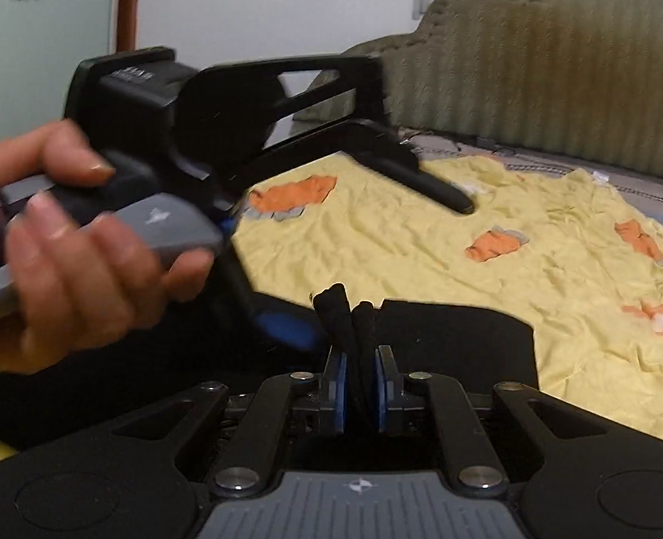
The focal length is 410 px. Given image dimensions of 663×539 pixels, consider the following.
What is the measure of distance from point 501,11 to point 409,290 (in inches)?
48.85

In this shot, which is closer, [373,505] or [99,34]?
[373,505]

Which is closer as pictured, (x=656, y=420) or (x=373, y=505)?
(x=373, y=505)

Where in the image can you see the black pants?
(454, 337)

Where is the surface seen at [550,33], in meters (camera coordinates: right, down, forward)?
(0.711, -0.783, 1.070)

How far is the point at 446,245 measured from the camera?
16.07 inches

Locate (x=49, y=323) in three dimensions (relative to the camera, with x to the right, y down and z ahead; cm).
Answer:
(-9.4, 1.8, 11.3)

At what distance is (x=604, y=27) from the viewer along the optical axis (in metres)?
1.003

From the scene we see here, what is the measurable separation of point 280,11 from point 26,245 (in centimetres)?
146.5

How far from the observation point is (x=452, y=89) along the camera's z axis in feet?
4.073

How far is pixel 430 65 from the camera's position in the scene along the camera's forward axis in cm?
122.2

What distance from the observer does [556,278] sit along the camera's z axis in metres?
0.355

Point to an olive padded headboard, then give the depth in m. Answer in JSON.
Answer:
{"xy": [576, 69], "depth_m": 1.101}

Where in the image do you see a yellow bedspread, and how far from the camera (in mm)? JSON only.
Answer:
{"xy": [559, 275], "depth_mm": 362}

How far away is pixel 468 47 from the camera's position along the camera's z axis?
116.4 cm

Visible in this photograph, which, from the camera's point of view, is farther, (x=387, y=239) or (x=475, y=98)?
(x=475, y=98)

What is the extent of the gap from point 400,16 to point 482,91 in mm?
381

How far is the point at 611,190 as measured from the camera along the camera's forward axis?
0.747 m

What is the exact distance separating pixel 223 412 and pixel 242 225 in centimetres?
36.1

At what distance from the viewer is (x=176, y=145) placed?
163 millimetres
